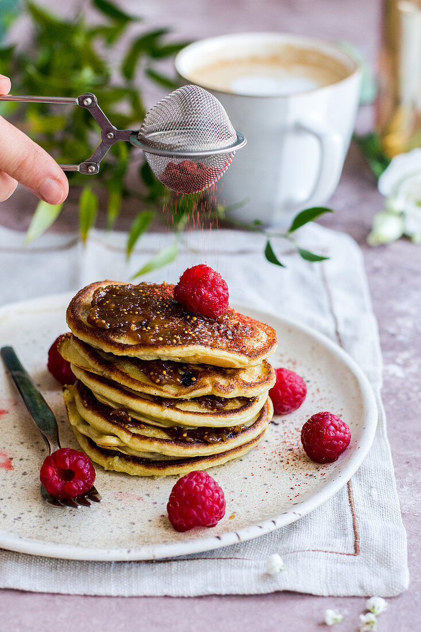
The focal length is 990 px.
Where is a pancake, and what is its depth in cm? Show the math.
Pixel: (169, 373)
Edge pixels: (61, 354), (270, 386)
Size in the image = √((270 − 61)² + (386 − 354)²) = 211 px
Physical size ≈ 8.4 cm
Distance from the camera = focal length × physical size / size in the image = 990 × 8.4 / 211 = 39.4 cm
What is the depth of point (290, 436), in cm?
42.3
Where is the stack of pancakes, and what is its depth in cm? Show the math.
Pixel: (163, 380)
Edge pixels: (61, 342), (269, 419)
Size in the image = √((269 − 61)² + (419 − 342)²) = 222 px
Physical size ≈ 8.9 cm
Distance from the camera = focal length × physical size / size in the image = 990 × 8.9 / 222 = 39.7 cm
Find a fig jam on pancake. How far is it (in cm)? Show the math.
Pixel: (162, 317)
Edge pixels: (91, 302), (249, 335)
Size in the image = √((249 − 91)² + (335 − 302)²) = 161 px
Physical size ≈ 6.6 cm
Distance from the camera = focal length × physical size / size in the image = 990 × 6.6 / 161 = 40.6 cm
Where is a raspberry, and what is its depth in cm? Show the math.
Pixel: (195, 501)
Edge pixels: (172, 524), (216, 482)
Size in the image = √((216 − 172)² + (524 − 482)²) = 61 px
Physical size ≈ 2.2 cm
Distance from the camera = focal length × physical size / size in the image = 990 × 2.2 / 61 = 35.7 cm
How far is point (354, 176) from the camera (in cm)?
71.1
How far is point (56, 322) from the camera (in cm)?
49.5
